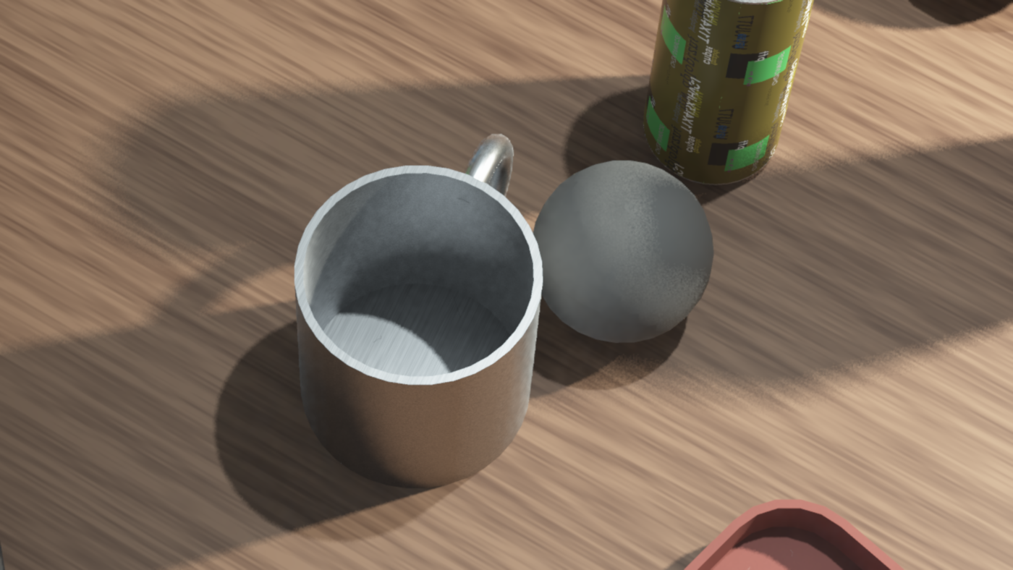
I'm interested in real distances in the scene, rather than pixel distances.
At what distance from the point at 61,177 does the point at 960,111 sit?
34.9 centimetres

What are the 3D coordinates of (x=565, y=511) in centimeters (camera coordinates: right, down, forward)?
(2.1, 8.2, 100.7)

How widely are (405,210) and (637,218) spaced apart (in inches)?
3.24

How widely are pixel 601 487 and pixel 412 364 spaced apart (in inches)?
3.27

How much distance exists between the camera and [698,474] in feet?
3.332

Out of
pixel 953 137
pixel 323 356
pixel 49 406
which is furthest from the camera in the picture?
pixel 953 137

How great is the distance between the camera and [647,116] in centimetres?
106.4

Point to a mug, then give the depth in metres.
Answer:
[419, 312], 1.037 metres

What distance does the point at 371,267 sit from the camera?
1.023 metres

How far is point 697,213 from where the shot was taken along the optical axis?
1.004m

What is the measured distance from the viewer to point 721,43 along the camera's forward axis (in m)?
0.981

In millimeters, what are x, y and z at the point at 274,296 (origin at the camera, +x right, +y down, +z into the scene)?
(-87, 4, 1042)

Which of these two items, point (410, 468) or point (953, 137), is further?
point (953, 137)

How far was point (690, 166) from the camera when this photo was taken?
105.9 centimetres

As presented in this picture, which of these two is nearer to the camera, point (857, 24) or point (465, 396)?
point (465, 396)

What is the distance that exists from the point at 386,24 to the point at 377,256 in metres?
0.124

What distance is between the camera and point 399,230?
3.296 ft

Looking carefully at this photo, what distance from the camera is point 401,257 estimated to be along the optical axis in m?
1.024
